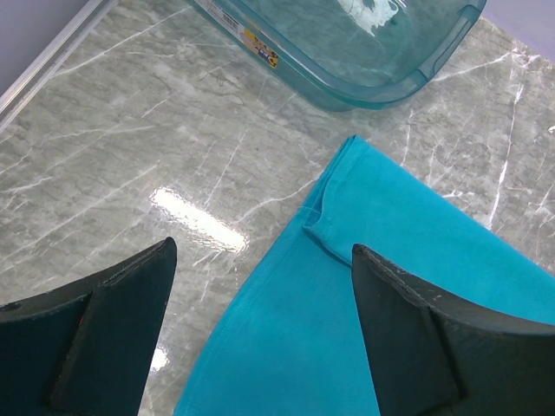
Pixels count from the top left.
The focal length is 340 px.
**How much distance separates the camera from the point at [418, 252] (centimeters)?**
35.1 centimeters

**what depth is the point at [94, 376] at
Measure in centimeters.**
8.5 centimeters

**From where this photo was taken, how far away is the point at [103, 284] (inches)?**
3.7 inches

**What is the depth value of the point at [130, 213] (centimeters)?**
31.4 centimeters

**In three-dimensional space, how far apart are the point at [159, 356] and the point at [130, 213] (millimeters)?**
131 millimeters

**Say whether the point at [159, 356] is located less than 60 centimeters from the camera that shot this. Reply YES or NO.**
YES

